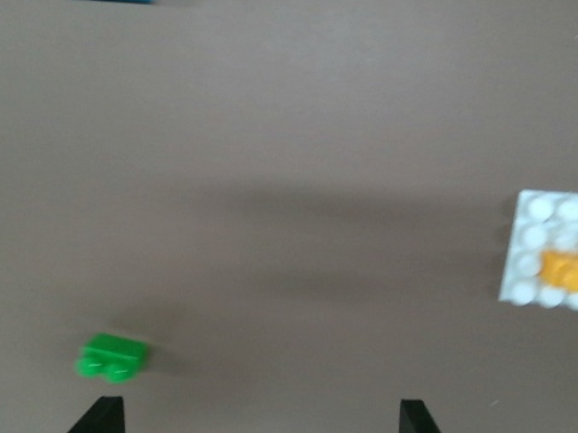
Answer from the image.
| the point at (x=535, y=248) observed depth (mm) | 506 |
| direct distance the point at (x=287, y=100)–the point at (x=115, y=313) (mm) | 327 |
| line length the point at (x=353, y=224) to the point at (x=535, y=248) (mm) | 201 |
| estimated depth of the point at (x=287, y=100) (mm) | 492 |
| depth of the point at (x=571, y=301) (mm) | 514 |
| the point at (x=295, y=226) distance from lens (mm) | 524 |
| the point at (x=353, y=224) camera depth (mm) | 520 |
